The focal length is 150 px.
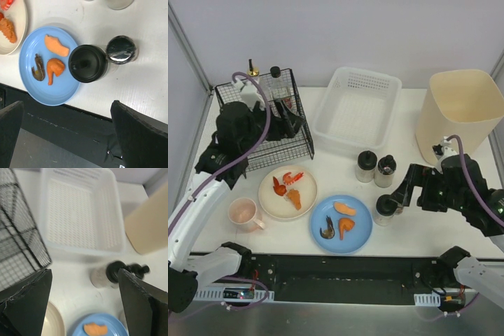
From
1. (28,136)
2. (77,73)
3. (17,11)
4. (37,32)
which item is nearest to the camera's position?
(77,73)

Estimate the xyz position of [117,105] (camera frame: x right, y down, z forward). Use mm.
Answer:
(29, 19, 135)

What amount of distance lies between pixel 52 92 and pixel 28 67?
0.11 m

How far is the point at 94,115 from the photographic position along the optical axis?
378mm

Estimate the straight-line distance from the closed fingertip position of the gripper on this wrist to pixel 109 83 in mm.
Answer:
210

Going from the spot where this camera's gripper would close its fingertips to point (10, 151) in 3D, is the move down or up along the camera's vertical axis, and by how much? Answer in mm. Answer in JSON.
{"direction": "down", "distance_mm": 33}

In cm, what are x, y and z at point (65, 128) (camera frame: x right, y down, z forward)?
(-5.1, 12.4, 41.9)

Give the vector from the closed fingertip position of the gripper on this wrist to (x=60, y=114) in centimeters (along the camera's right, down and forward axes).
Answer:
(-5.0, 6.6, 27.0)

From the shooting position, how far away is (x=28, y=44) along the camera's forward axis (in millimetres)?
398

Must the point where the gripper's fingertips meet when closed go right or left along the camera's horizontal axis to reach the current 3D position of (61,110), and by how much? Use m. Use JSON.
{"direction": "left", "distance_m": 0.046}

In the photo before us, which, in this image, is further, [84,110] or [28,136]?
[28,136]

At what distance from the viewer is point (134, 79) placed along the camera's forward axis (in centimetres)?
32.2

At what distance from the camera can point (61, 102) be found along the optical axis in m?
0.38

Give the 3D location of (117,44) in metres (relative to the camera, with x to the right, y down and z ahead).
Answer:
(0.046, -0.055, 0.220)

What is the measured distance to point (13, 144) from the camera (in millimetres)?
117

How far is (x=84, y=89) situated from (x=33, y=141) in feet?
0.90

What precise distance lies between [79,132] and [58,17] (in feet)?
0.98

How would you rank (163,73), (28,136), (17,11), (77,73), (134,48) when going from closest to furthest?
(134,48) → (77,73) → (163,73) → (17,11) → (28,136)

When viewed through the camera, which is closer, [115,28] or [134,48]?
[134,48]

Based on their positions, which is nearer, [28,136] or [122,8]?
[122,8]

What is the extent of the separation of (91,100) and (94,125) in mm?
67

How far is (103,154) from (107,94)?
0.16 meters

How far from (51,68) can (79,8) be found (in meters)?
0.15

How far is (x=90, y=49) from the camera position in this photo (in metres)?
0.23

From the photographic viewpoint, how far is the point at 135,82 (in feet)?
1.06

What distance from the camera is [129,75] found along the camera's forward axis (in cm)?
32.4

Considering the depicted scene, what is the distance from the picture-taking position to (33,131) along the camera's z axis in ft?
1.56
